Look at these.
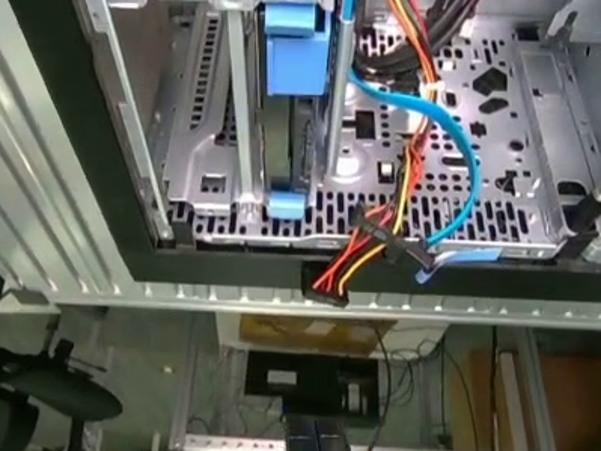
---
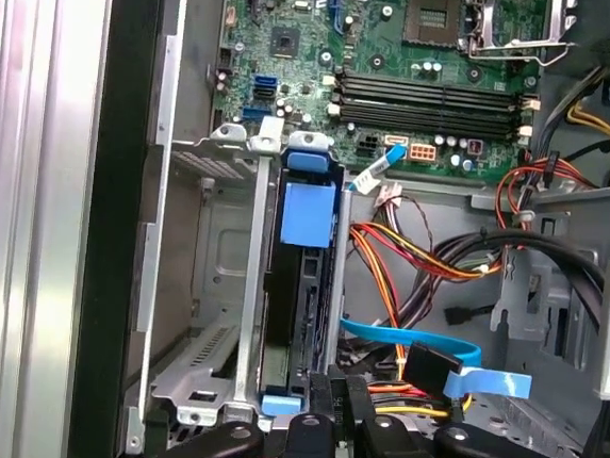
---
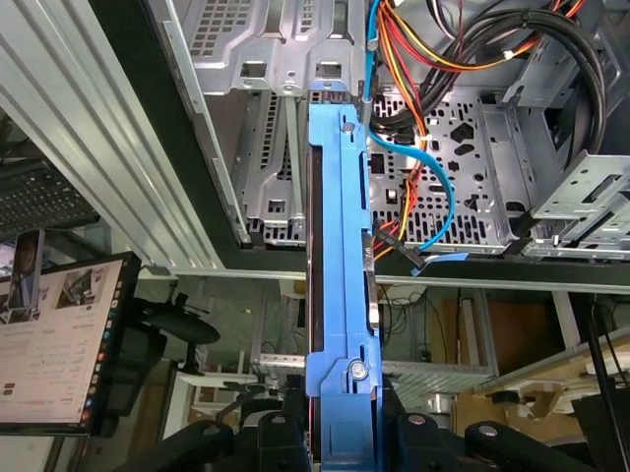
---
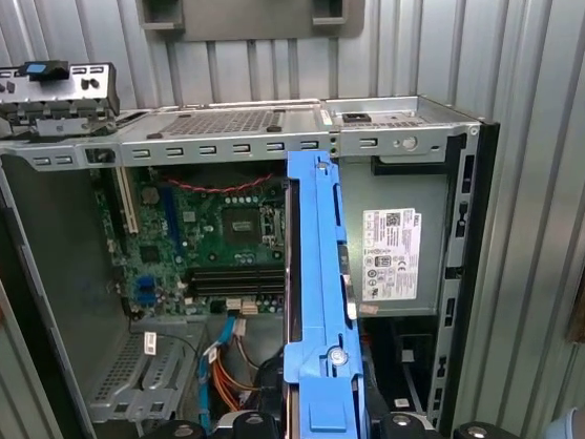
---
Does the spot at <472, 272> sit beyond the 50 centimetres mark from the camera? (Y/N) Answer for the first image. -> N
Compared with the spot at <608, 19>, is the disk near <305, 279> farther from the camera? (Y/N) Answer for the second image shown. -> N
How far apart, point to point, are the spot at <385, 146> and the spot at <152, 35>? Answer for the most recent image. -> Around 26.9 centimetres, point to point.
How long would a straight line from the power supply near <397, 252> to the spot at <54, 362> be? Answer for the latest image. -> It comes to 30.0 centimetres.
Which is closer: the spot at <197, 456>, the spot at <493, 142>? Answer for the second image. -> The spot at <197, 456> is closer to the camera.
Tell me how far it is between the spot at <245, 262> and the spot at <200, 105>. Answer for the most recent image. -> 17.8 centimetres
